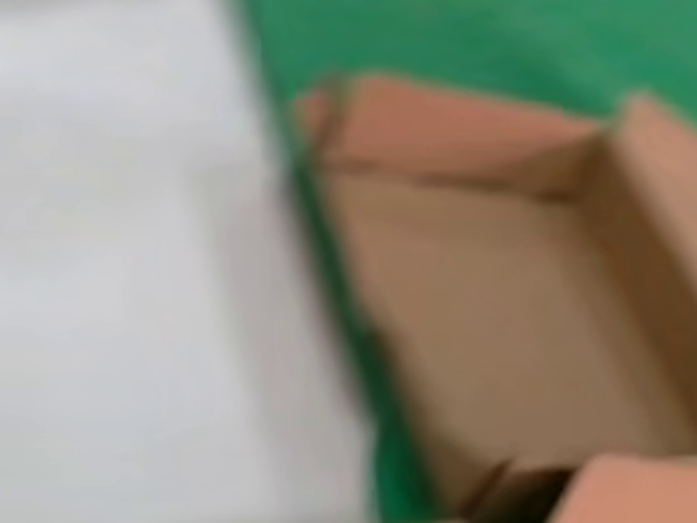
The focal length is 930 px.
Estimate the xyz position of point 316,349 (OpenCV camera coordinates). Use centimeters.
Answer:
(-1.4, 4.2, 43.1)

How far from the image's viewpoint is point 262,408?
0.396 m

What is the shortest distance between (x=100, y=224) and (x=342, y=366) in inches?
5.09

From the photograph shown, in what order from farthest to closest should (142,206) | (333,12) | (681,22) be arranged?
(681,22) → (333,12) → (142,206)

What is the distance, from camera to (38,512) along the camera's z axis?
33.0 centimetres

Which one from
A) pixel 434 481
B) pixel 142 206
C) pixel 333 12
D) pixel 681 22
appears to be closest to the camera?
pixel 434 481

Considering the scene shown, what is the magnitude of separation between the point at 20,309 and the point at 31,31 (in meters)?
0.198

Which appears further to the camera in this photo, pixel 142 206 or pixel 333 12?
pixel 333 12

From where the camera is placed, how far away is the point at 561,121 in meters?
0.554

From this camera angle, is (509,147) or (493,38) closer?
(509,147)

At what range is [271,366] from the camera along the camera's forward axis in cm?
41.5

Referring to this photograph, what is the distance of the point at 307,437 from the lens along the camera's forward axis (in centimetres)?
39.4

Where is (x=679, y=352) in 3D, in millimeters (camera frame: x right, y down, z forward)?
(183, 50, 497)

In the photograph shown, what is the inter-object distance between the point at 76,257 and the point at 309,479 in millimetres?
144

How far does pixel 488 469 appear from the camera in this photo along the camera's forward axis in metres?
0.346

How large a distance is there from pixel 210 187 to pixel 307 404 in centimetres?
13.8

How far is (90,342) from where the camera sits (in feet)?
1.281

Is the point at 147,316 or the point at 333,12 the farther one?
the point at 333,12

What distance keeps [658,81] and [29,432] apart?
0.607 meters

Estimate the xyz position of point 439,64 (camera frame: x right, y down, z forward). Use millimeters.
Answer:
(63, -133, 652)

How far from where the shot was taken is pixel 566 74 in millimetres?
710

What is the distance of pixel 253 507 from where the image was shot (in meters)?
0.360

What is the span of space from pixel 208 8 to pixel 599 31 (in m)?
0.357
